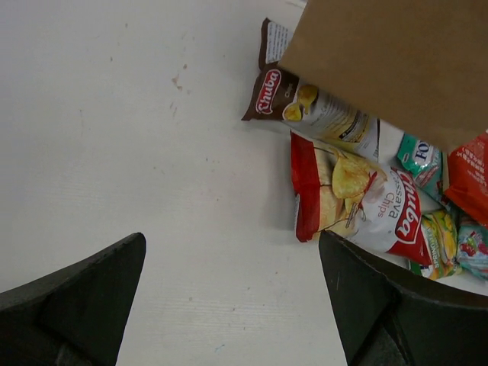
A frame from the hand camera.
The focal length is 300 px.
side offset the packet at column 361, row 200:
right 18.1 centimeters
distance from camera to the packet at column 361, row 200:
45.0 centimeters
